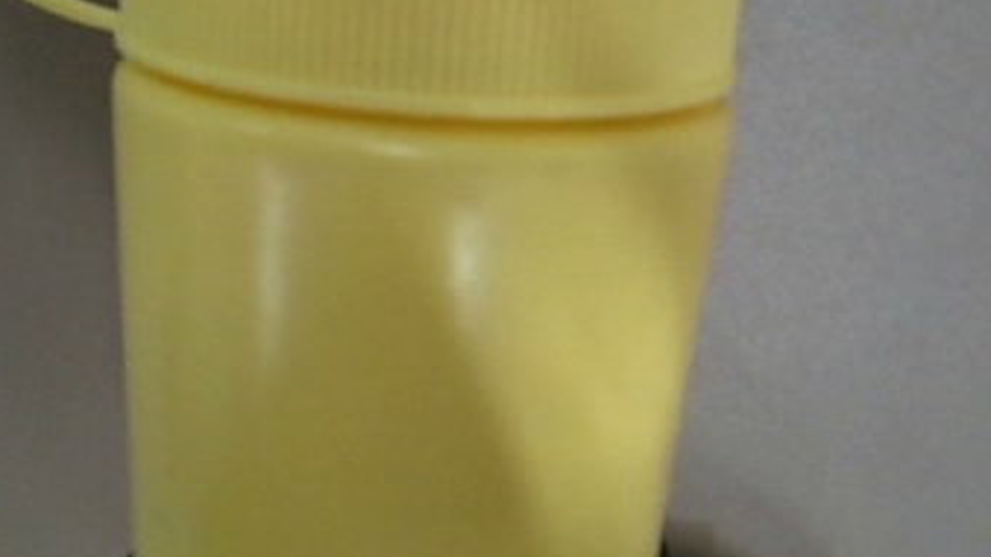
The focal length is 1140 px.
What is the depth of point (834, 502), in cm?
28.0
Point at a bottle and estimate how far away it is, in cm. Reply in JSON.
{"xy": [429, 33], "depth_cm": 7.9}
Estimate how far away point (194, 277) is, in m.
0.089
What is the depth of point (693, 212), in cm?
9.3
